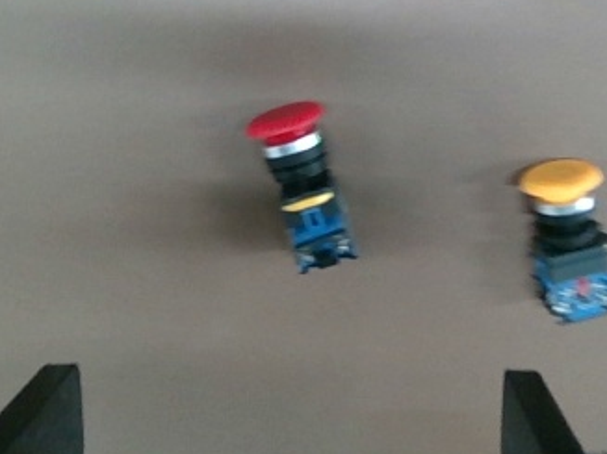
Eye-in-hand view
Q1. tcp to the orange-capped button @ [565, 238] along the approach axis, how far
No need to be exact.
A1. 20 cm

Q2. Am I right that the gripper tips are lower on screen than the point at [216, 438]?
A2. no

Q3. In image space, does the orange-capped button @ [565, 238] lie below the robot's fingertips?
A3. no

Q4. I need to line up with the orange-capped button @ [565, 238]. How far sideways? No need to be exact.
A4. right by 12 cm

